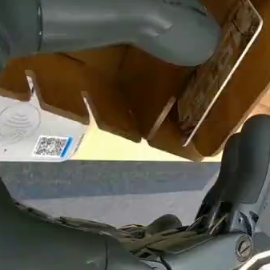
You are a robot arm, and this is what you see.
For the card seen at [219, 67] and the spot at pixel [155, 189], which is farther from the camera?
the spot at pixel [155, 189]

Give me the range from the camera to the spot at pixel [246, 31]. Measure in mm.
110 mm

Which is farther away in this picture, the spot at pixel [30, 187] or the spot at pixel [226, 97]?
the spot at pixel [30, 187]

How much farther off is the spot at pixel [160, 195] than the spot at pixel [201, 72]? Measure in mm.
1822 mm

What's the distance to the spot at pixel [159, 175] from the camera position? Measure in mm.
1799 mm

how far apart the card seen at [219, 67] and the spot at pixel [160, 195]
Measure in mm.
1877 mm

